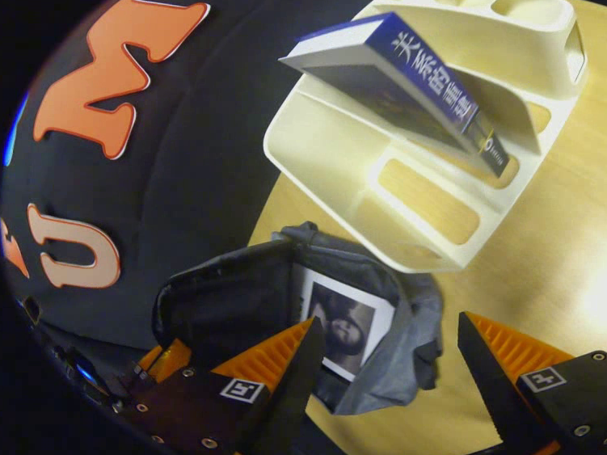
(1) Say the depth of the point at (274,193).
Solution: 0.683 m
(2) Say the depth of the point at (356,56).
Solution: 0.110 m
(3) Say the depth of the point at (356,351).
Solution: 0.321 m
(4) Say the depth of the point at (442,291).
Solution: 0.261 m
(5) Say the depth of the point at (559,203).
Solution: 0.158 m
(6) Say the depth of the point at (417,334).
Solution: 0.250 m
